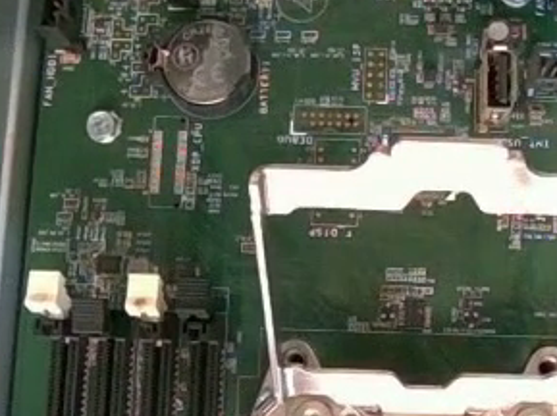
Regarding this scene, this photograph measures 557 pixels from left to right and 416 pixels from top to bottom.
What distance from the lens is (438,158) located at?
110mm

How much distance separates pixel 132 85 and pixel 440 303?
8.7 centimetres

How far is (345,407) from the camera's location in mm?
157

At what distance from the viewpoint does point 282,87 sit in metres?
0.18

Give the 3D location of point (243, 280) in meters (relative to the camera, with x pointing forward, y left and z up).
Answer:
(0.172, 0.007, -0.016)

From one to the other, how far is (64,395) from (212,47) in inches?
3.30

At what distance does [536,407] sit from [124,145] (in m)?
0.11

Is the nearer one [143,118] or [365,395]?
[365,395]

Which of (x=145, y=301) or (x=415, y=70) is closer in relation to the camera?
(x=145, y=301)

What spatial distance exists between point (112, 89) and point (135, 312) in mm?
57

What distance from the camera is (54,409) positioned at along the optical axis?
170mm

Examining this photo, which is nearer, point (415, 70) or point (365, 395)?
point (365, 395)

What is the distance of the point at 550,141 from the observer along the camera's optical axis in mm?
169

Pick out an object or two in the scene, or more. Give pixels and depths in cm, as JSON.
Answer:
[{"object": "thin silver cpu cover", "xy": [317, 185], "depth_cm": 11.8}]

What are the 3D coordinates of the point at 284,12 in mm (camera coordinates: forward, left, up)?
(184, -2, 46)

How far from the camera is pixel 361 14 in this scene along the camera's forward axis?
0.595 feet

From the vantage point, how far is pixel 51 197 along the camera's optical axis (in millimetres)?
182

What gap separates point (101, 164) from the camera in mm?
182
